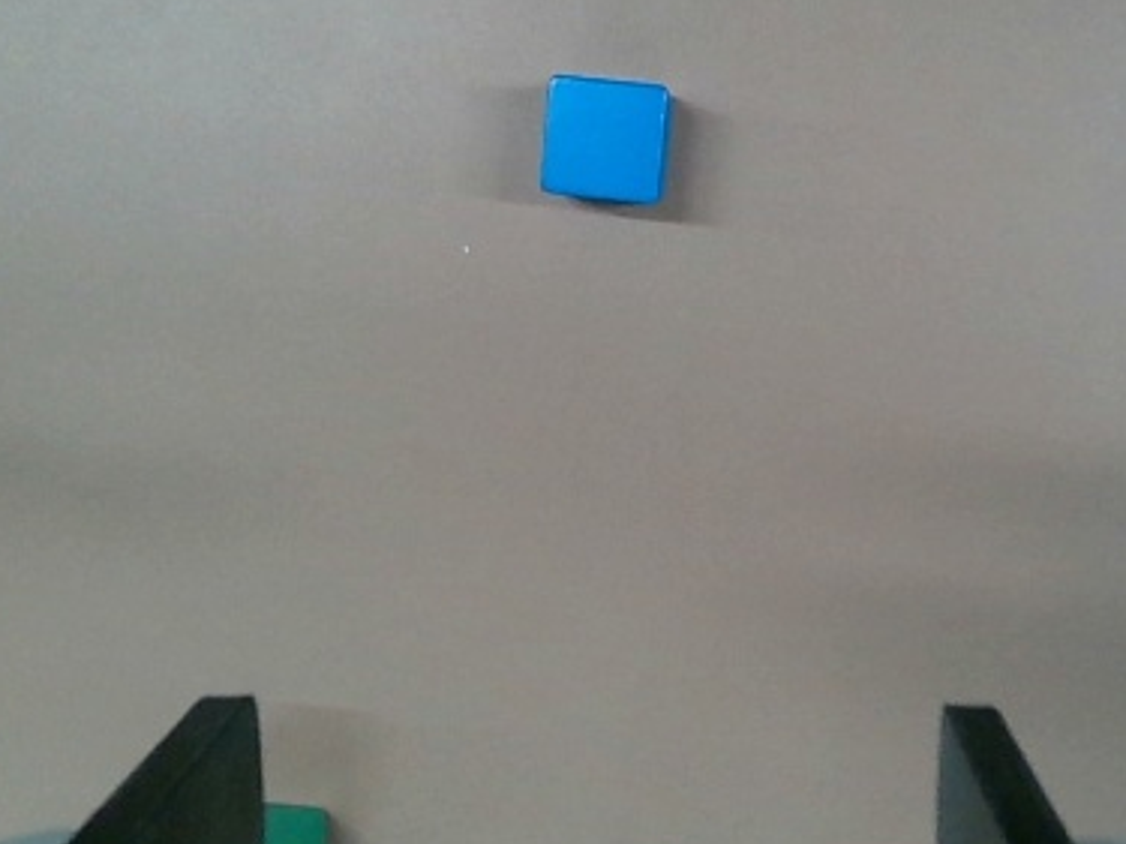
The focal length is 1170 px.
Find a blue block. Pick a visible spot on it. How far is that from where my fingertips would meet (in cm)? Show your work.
Where the fingertips would meet: at (612, 734), depth ~ 16.4 cm
Blue block: at (605, 127), depth ~ 48.3 cm
Ahead = object depth - fingertip depth = 48.3 - 16.4 = 31.9 cm
Right of the fingertips ~ -2.4 cm
Down from the fingertips ~ -13.6 cm
Total distance = sqrt(ahead**2 + right**2 + down**2) = sqrt(31.9**2 + (-2.4)**2 + (-13.6)**2) = 34.8 cm
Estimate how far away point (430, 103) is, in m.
0.532
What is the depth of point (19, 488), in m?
0.557
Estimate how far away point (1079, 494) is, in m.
0.549
